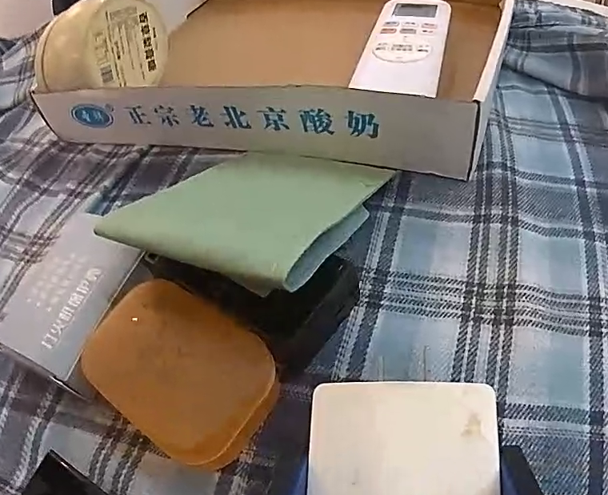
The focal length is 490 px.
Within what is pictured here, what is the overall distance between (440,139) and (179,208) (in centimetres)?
9.5

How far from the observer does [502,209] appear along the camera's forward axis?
0.560 ft

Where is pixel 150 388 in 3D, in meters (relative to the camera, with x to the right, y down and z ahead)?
(-0.045, 0.038, 0.131)

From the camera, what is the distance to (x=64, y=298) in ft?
0.516

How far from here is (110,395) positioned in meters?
0.132

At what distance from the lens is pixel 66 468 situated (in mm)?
107

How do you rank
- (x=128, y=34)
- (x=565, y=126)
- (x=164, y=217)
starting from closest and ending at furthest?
(x=164, y=217) → (x=565, y=126) → (x=128, y=34)

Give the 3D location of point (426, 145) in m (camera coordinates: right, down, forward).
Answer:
(0.045, -0.039, 0.178)

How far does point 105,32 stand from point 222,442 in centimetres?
21.2

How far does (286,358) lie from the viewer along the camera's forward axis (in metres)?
0.135

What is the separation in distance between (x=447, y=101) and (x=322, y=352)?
9.4 cm

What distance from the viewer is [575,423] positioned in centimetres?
11.6

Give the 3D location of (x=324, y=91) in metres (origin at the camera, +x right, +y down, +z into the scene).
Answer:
(0.006, -0.057, 0.175)

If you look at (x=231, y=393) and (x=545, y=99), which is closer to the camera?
(x=231, y=393)

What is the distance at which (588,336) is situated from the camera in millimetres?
134

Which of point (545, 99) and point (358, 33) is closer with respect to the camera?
point (545, 99)

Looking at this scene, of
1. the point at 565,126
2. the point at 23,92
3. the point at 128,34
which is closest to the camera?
the point at 565,126

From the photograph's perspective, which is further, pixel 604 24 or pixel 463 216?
pixel 604 24

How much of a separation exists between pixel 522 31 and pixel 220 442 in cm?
26.9

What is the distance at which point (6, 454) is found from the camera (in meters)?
0.143

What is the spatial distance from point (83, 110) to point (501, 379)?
9.13 inches

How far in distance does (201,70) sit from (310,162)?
0.128m

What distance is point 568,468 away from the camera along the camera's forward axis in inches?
4.27
